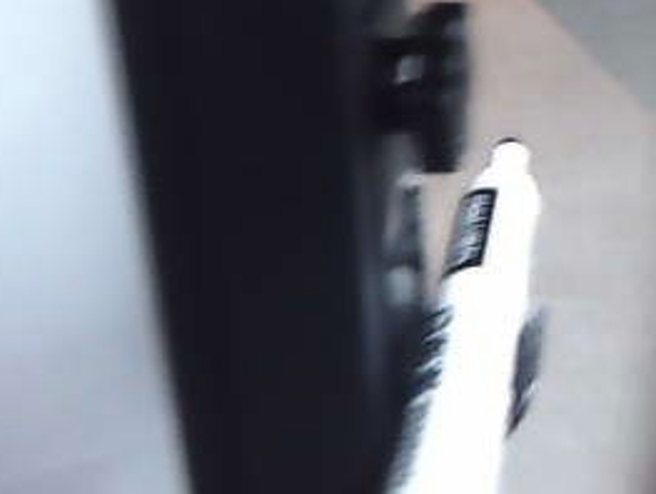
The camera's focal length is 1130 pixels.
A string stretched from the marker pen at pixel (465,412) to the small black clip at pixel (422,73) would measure 2 inches.
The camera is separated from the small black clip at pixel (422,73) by 6 inches.
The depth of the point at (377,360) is 6 inches.
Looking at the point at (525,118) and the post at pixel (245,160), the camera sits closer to the post at pixel (245,160).
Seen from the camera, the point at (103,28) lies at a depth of 6 inches.
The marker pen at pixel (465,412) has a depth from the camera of 6 inches.
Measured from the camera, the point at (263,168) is 6 inches away.
